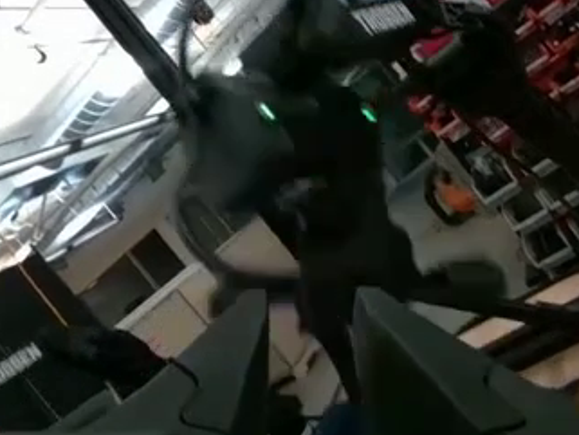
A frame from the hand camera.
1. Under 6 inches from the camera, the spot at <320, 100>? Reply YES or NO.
NO
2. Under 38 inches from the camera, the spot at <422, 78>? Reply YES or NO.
YES
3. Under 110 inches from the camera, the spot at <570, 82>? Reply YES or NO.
YES
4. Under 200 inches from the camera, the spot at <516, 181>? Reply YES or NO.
YES
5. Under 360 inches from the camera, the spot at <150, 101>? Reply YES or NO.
YES
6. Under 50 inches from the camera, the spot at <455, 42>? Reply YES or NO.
YES
